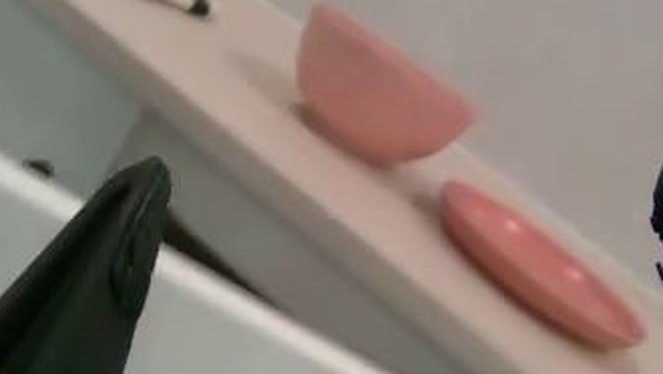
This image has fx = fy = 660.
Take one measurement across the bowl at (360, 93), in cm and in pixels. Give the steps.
True size ≈ 12.7 cm
Opposite edges: (297, 52), (445, 148)
Size in the image = √((445 − 297)² + (148 − 52)²) = 176 px
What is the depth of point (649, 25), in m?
0.80
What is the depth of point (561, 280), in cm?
49.1
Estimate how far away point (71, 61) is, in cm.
38.2
